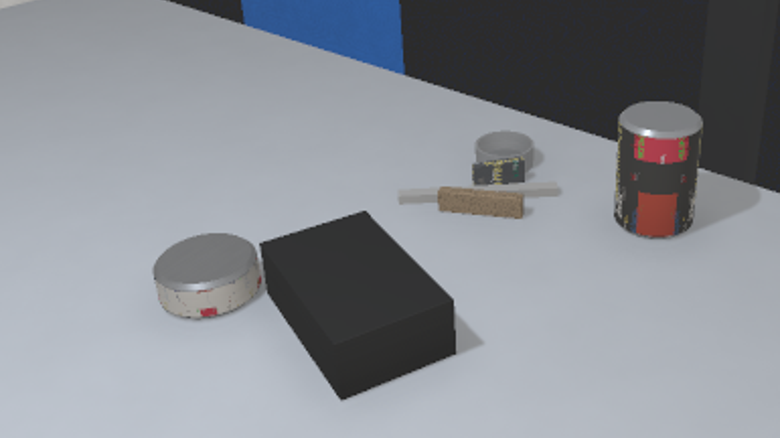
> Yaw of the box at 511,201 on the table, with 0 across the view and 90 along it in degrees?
18 deg
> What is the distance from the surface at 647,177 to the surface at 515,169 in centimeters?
17 centimetres
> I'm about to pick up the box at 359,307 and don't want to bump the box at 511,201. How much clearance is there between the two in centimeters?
10 centimetres
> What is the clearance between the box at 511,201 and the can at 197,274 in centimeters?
19 centimetres
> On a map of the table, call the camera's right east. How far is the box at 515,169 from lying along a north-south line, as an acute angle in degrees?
84 deg
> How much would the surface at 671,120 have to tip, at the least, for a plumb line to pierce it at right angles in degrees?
1 deg
